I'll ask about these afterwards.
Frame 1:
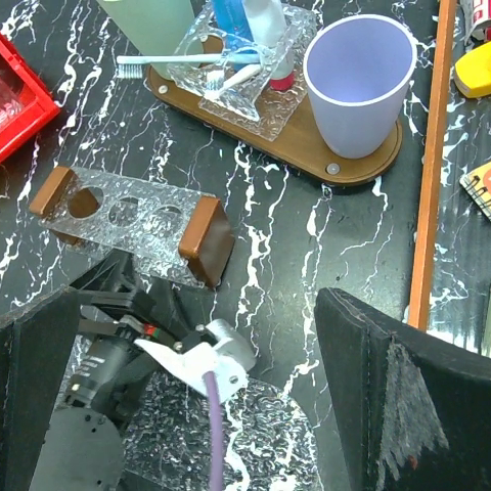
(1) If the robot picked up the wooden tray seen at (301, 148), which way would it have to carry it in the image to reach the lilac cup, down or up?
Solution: up
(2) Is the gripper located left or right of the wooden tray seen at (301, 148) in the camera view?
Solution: left
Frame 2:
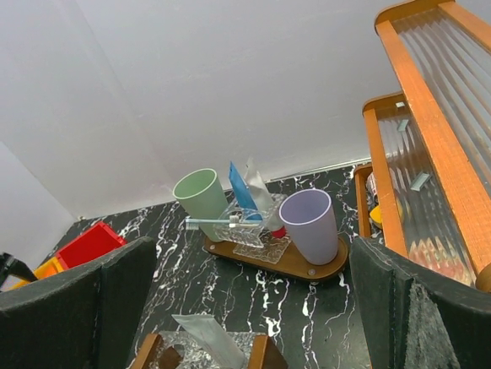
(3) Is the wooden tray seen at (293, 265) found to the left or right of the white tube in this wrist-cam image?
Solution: right
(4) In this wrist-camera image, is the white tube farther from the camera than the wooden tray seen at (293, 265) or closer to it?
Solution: closer
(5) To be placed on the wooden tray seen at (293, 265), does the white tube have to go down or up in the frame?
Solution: up
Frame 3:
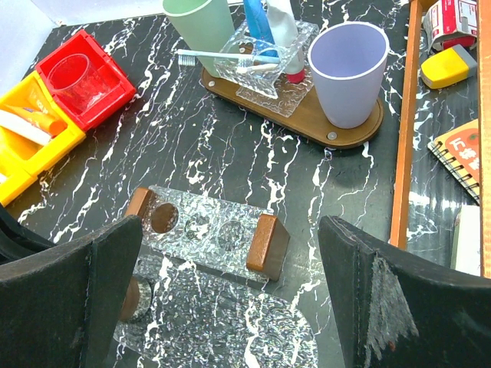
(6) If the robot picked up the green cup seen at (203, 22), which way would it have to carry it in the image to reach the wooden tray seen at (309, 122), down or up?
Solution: down
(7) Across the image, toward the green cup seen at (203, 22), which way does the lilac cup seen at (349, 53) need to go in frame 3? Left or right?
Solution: left
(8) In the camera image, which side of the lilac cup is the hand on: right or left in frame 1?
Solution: left
